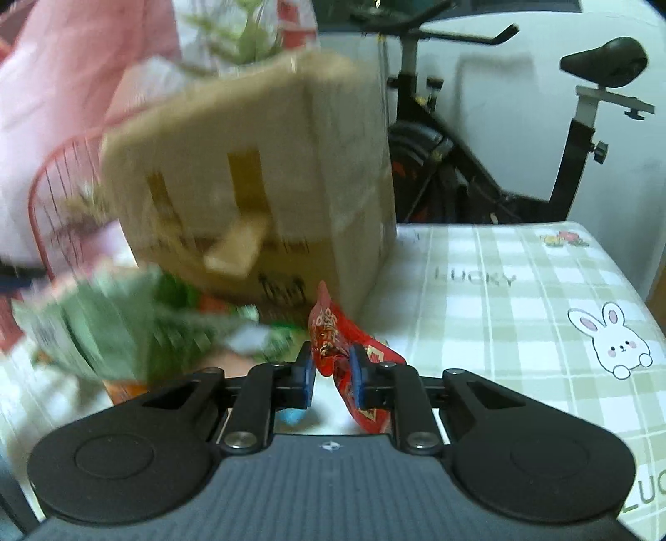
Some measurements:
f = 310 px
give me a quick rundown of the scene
A black gripper is at the bottom of the view with a small red packet at its fingertips, over a table with a green-and-white checked cover. A taped cardboard box and some green packaging sit on the left side of the table. A black exercise bike stands behind it against a pale wall.
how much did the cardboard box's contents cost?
Can't tell from a photo.
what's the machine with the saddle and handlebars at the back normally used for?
It's for indoor cycling workouts.
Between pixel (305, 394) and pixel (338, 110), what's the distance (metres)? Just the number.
0.193
